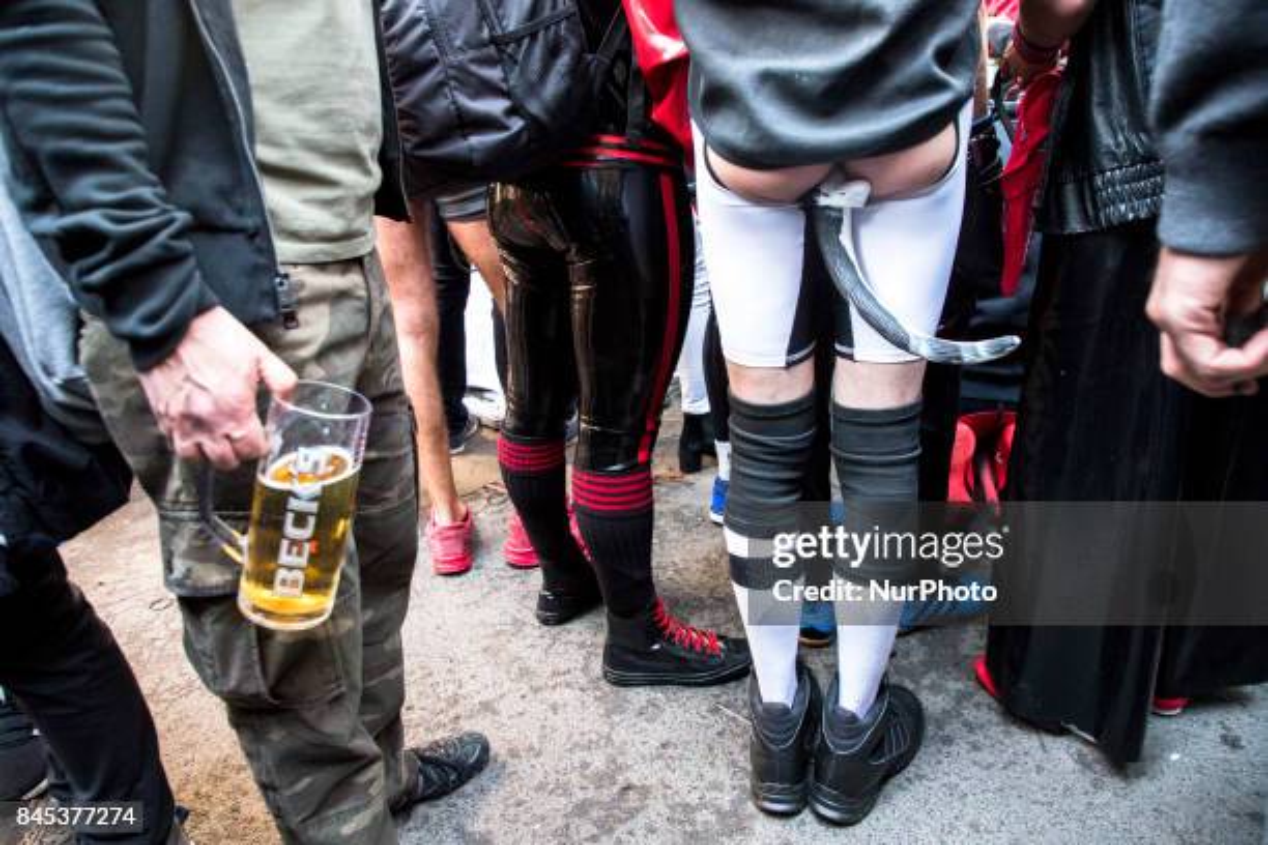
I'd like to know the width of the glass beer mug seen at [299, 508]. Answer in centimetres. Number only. 11.6
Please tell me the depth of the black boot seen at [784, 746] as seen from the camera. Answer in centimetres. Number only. 124.6
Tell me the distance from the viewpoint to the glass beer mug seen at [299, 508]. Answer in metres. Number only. 0.885
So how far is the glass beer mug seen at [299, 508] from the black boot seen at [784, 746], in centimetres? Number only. 61.4
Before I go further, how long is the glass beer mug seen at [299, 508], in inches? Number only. 7.5
